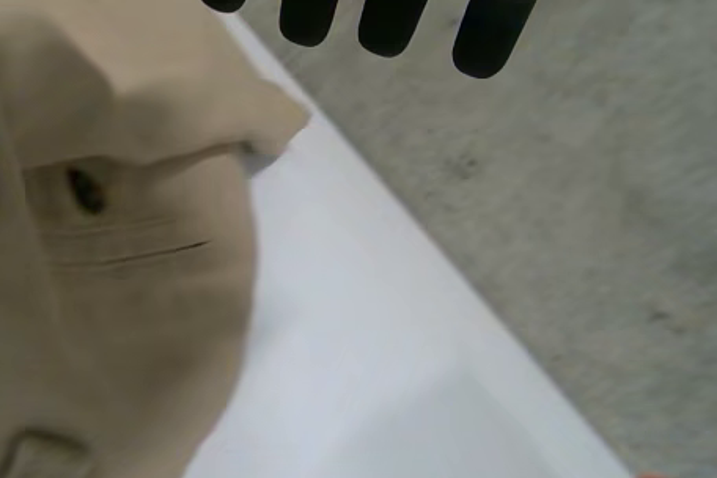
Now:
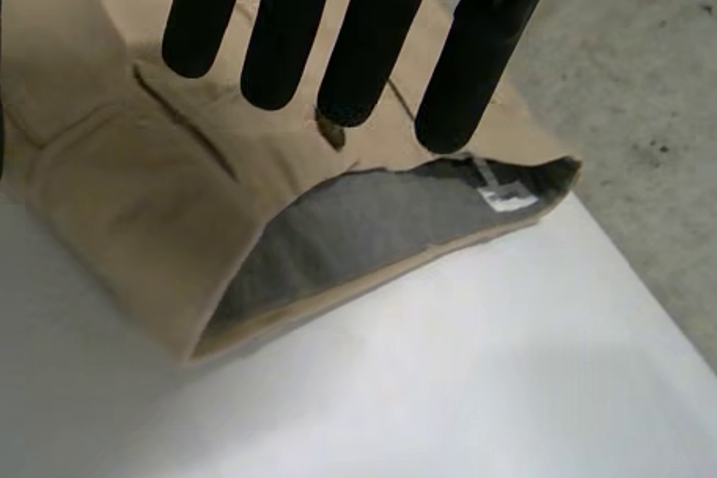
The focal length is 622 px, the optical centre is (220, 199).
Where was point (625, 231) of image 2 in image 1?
[448, 238]
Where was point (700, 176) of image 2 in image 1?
[502, 185]
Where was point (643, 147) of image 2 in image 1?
[454, 161]
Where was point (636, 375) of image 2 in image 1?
[460, 402]
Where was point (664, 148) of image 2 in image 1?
[471, 162]
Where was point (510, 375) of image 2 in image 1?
[352, 450]
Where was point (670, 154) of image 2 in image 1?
[476, 167]
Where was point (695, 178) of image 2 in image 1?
[498, 187]
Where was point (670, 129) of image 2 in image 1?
[474, 145]
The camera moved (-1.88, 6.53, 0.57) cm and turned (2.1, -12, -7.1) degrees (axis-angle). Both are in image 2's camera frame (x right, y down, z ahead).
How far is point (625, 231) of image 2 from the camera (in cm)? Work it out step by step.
In image 1: (448, 238)
Lens distortion: small
Without the rotation = (448, 238) rotated by (-2.1, 12, 7.1) degrees = (602, 306)
Disparity in y = 306 − 231 = 75 px
Pixels from centre = 306 − 199 = 107 px
Depth = (focal length × move down − pixels from centre × move ahead) ÷ disparity = (622 × 6.53 − 107 × 0.57) ÷ 75 = (4061.66 − 60.99) ÷ 75 = 4000.67 ÷ 75 = 53.3 cm
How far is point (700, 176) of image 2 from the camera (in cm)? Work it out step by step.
In image 1: (502, 185)
Lens distortion: small
Without the rotation = (502, 185) rotated by (-2.1, 12, 7.1) degrees = (676, 256)
Disparity in y = 256 − 176 = 80 px
Pixels from centre = 256 − 199 = 57 px
Depth = (focal length × move down − pixels from centre × move ahead) ÷ disparity = (622 × 6.53 − 57 × 0.57) ÷ 80 = (4061.66 − 32.49) ÷ 80 = 4029.17 ÷ 80 = 50.4 cm
